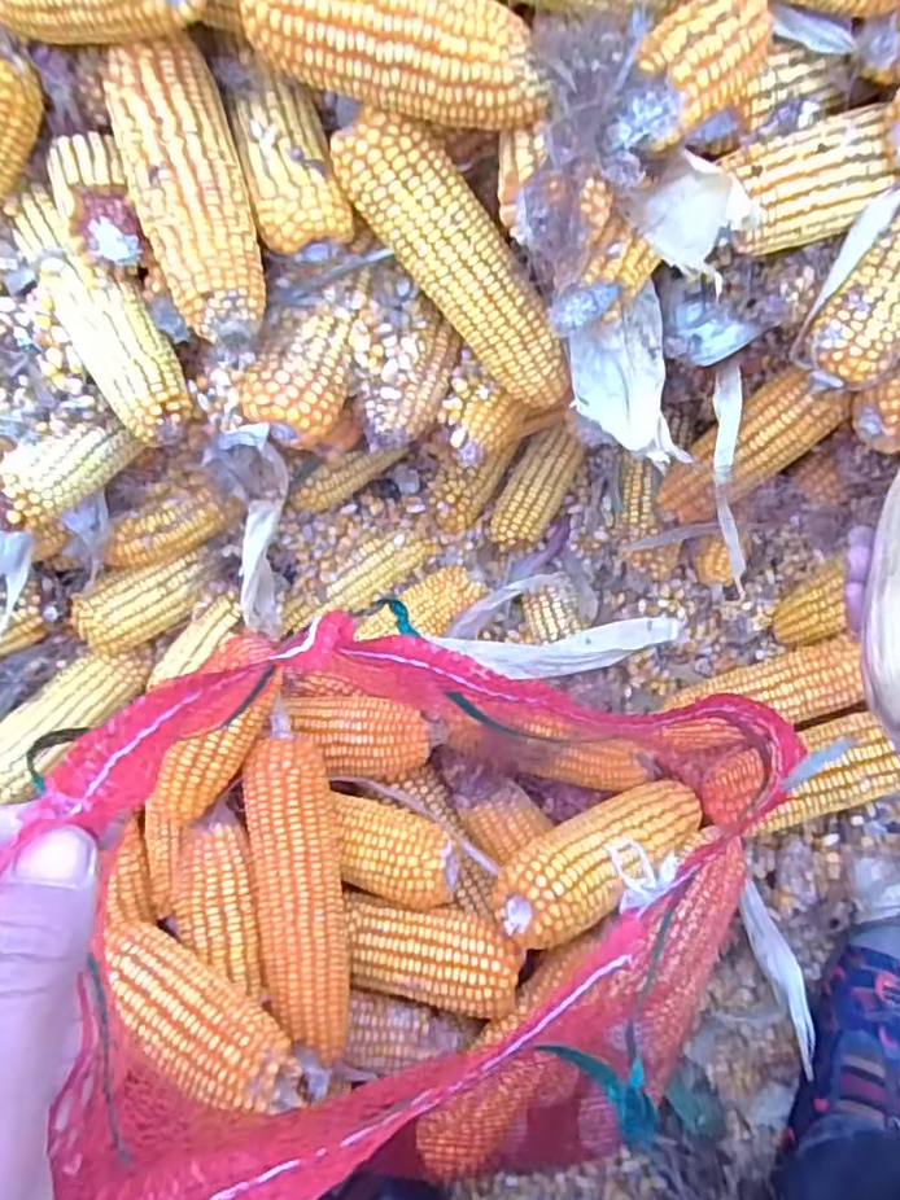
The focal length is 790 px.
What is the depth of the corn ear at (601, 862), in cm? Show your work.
Edge pixels: (502, 929), (690, 788)
Real size ≈ 15.0 cm
Apparent size = √((690 - 502)² + (929 - 788)²) = 235 px
Distance = focal length × real size / apparent size = 790 × 15.0 / 235 = 50.4 cm
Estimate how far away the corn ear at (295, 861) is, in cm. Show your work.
Edge pixels: (278, 703), (317, 1059)
Real size ≈ 21.1 cm
Apparent size = √((317 - 278)² + (1059 - 703)²) = 358 px
Distance = focal length × real size / apparent size = 790 × 21.1 / 358 = 46.6 cm
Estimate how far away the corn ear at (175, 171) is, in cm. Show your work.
Edge pixels: (147, 42), (227, 340)
Real size ≈ 15.2 cm
Apparent size = √((227 - 147)² + (340 - 42)²) = 309 px
Distance = focal length × real size / apparent size = 790 × 15.2 / 309 = 38.9 cm
